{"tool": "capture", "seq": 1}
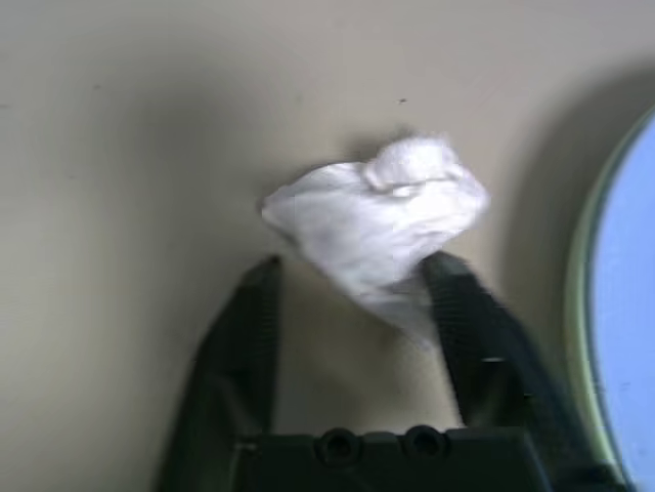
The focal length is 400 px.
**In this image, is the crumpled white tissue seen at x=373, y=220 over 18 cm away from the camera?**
No

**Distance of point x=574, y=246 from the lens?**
13.5 cm

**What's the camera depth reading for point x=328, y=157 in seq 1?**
14.2 cm

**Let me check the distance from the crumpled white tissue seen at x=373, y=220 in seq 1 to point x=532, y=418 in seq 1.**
5.7 cm

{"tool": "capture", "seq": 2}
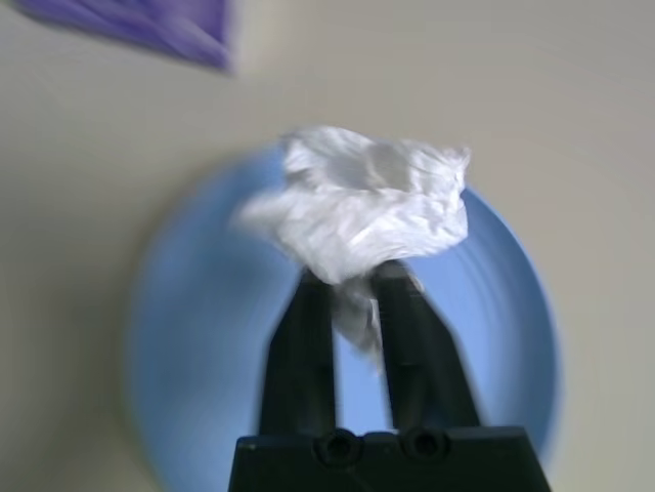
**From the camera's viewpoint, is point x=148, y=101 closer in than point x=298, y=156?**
No

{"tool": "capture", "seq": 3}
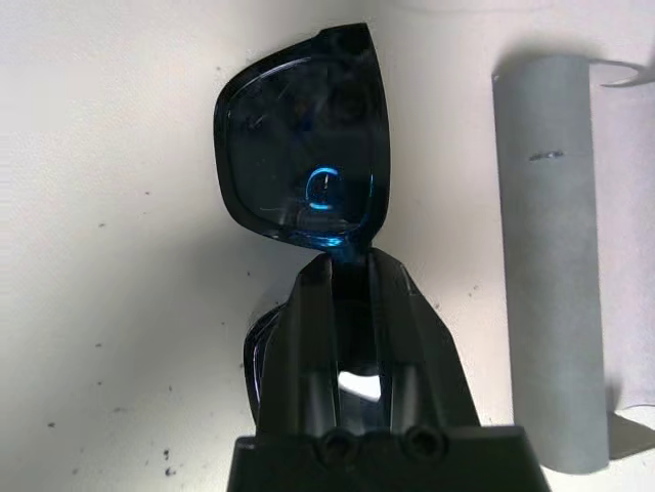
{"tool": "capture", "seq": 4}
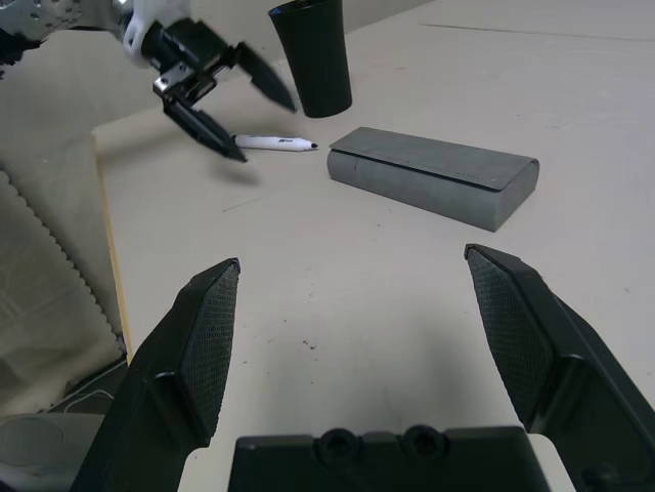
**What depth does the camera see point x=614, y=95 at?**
33.6 cm

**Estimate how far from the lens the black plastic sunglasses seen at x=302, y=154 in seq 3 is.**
12.0 cm

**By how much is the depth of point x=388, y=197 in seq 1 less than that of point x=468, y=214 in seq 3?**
5.6 cm

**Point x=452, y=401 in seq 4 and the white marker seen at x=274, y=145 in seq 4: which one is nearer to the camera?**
Point x=452, y=401 in seq 4

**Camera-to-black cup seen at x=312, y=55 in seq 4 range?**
38.8 cm

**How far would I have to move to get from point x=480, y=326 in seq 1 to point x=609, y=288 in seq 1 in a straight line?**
7.7 cm

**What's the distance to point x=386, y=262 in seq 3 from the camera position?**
11.7 cm

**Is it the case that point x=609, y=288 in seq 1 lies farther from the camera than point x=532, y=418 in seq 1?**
Yes

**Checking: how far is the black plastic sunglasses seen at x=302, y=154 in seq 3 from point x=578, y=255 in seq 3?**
11.2 cm

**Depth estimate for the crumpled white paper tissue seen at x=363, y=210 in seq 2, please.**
10.6 cm

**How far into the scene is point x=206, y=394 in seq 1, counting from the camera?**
7.5 cm

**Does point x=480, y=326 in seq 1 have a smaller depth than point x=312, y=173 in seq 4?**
Yes

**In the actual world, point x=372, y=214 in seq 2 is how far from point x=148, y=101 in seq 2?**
17.7 cm

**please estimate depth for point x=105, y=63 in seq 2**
22.3 cm

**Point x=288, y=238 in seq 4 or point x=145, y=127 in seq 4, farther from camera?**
Point x=145, y=127 in seq 4

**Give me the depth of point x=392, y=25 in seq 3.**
14.8 cm

